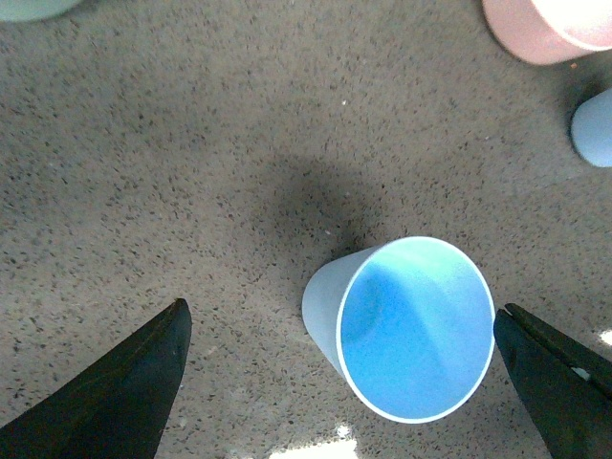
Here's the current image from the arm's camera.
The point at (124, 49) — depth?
~8.2 in.
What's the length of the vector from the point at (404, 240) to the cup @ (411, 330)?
~2.8 in.
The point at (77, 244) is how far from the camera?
~7.6 in.
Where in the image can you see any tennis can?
Not visible.
